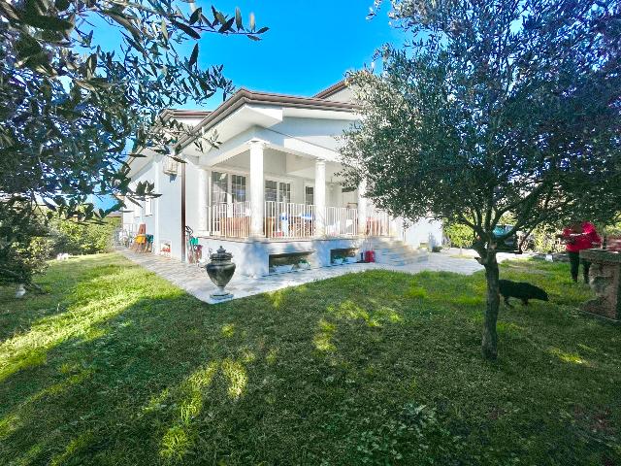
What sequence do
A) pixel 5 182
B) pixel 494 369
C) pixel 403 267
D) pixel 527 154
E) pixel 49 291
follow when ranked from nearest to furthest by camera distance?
pixel 5 182 → pixel 527 154 → pixel 494 369 → pixel 49 291 → pixel 403 267

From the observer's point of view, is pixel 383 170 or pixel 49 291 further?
pixel 49 291

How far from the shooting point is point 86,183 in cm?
158

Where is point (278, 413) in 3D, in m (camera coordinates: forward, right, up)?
(2.38, -0.28, -1.59)

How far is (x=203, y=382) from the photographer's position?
2.78m

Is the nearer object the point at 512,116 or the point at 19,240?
the point at 19,240

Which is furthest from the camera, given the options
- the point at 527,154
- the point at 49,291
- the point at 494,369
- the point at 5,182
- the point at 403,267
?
the point at 403,267

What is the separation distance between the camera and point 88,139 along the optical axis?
166 centimetres

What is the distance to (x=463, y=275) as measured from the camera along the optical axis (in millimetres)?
8336

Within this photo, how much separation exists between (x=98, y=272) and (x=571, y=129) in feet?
36.6

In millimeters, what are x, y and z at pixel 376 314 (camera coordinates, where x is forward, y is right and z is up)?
(4820, 1188, -1449)

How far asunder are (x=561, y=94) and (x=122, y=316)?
21.4 feet

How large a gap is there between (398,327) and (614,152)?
3143 millimetres

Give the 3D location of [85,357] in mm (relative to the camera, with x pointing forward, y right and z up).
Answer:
(3328, -2773, -1539)

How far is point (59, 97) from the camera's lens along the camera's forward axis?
146 centimetres

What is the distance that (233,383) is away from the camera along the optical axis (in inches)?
109

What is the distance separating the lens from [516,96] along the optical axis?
2.45 meters

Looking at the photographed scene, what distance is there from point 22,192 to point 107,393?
209 cm

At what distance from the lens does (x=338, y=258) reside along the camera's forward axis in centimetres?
1030

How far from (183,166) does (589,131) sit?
38.6 ft

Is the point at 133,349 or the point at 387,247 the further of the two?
the point at 387,247

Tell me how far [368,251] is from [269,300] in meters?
6.24

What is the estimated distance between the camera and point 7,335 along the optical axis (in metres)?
3.94
